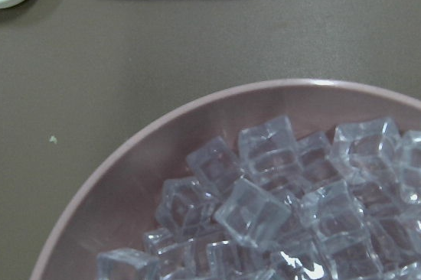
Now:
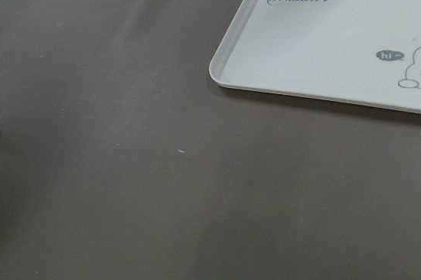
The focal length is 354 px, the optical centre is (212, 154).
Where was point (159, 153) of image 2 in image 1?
out of view
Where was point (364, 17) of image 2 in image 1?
out of view
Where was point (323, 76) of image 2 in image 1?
out of view
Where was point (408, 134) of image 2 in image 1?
out of view
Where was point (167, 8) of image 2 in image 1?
out of view
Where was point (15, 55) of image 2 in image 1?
out of view
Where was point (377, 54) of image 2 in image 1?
out of view
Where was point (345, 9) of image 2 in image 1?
out of view
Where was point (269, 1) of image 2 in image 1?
out of view
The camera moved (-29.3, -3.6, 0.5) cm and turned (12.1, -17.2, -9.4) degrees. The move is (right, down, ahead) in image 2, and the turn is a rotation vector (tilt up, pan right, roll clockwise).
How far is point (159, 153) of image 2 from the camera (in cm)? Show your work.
Match in image 1: out of view, so can't triangulate
Depth ≈ 41.8 cm
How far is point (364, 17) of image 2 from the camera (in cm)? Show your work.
Match in image 1: out of view, so can't triangulate
Depth ≈ 43.5 cm
